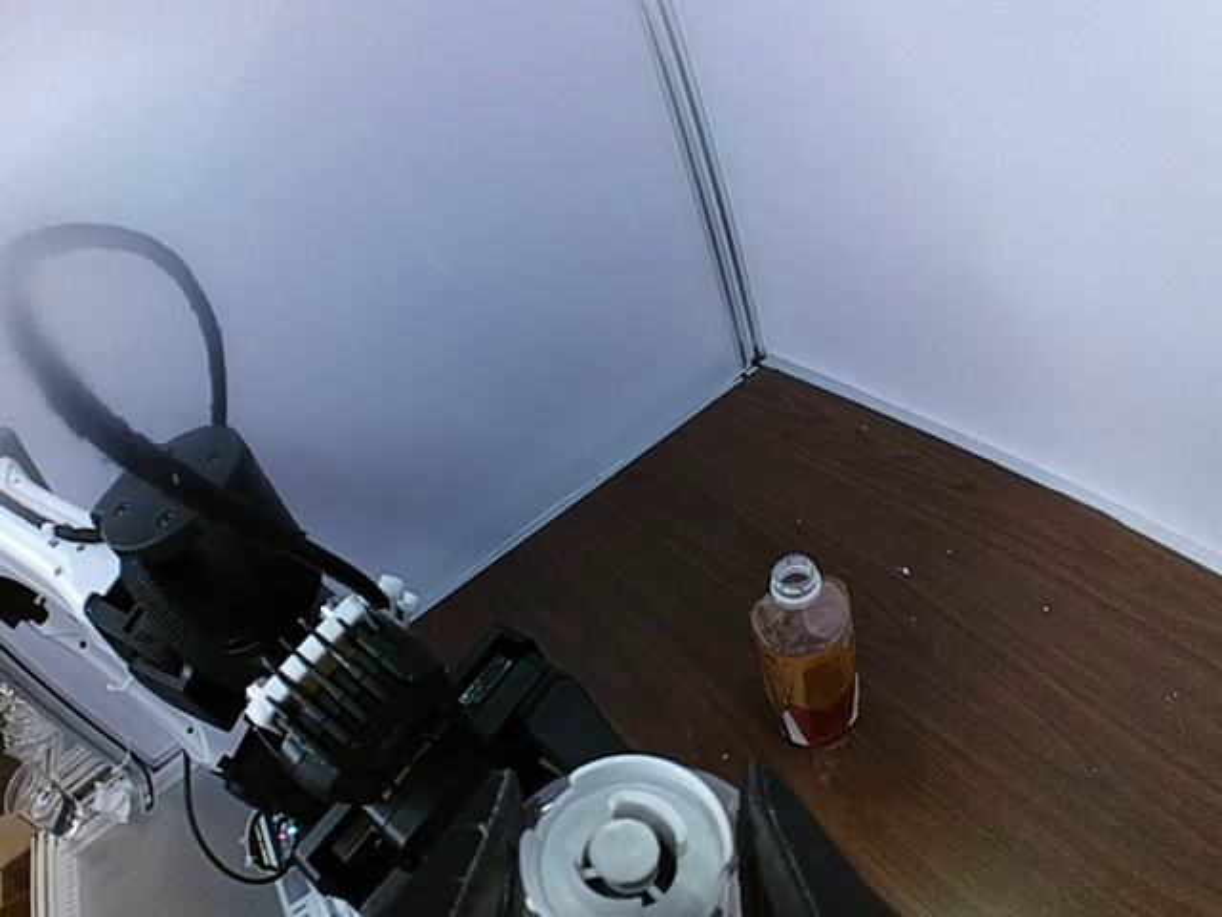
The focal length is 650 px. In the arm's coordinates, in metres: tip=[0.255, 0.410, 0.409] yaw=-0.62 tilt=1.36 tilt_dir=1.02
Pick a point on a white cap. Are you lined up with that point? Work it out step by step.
White cap: pixel (634, 839)
Going straight down, the gripper lands: below the picture
Offset right in the picture ≈ 0.003 m
Offset up in the picture ≈ -0.010 m, after correcting for the viewing angle (in raw pixels, the point is above the landing spot)
Picture right, in the arm's axes = (cos(yaw), sin(yaw)) = (cos(-0.62), sin(-0.62)) = (0.814, -0.581)
Picture up, in the arm's axes = (-sin(yaw), cos(yaw)) = (0.581, 0.814)
Move = offset right * picture right + offset up * picture up = 0.003 * (0.814, -0.581) + (-0.010) * (0.581, 0.814) = (-0.003, -0.010) m
Target = tip + move = (0.255, 0.410) + (-0.003, -0.010) = (0.252, 0.400) m
Length of the move = sqrt((-0.003)^2 + (-0.010)^2) = 0.010 m
Lined up (within 0.02 m)? 0.010 < 0.02, so yes
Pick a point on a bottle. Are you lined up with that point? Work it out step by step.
Bottle: pixel (804, 616)
Going straight down, the gripper lands: below the picture
Offset right in the picture ≈ 0.041 m
Offset up in the picture ≈ 0.204 m
Picture right, in the arm's axes = (cos(yaw), sin(yaw)) = (cos(-0.62), sin(-0.62)) = (0.814, -0.581)
Picture up, in the arm's axes = (-sin(yaw), cos(yaw)) = (0.581, 0.814)
Move = offset right * picture right + offset up * picture up = 0.041 * (0.814, -0.581) + 0.204 * (0.581, 0.814) = (0.152, 0.142) m
Target = tip + move = (0.255, 0.410) + (0.152, 0.142) = (0.407, 0.552) m
Length of the move = sqrt(0.152^2 + 0.142^2) = 0.208 m
Lined up (within 0.02 m)? 0.208 >= 0.02, so no
